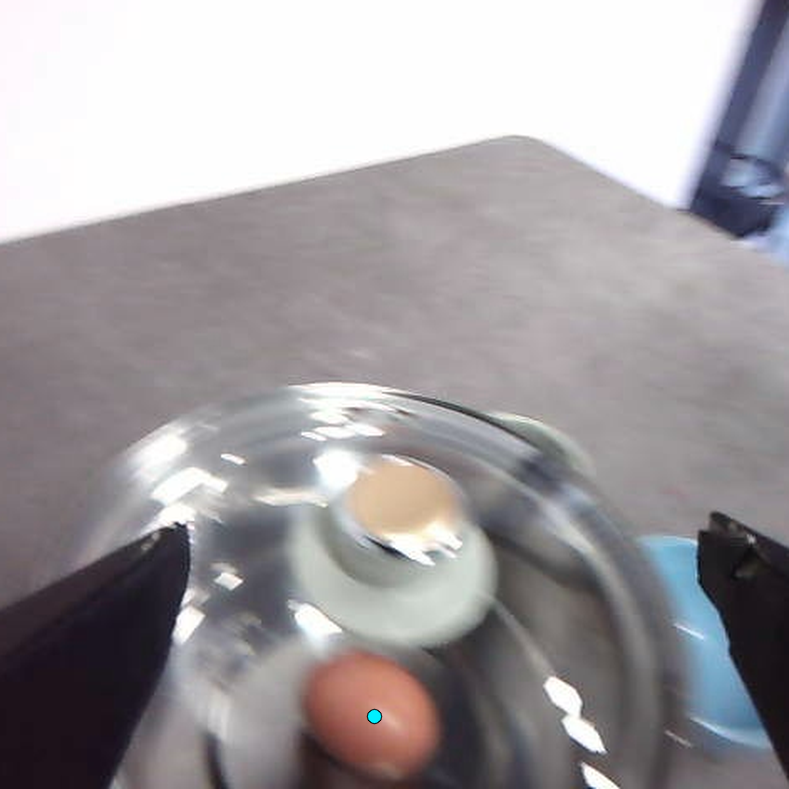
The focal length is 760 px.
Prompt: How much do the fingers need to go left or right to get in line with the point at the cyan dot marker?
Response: left by 30 mm

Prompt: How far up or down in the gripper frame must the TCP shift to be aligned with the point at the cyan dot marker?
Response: down by 164 mm

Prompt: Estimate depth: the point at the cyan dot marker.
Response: 313 mm

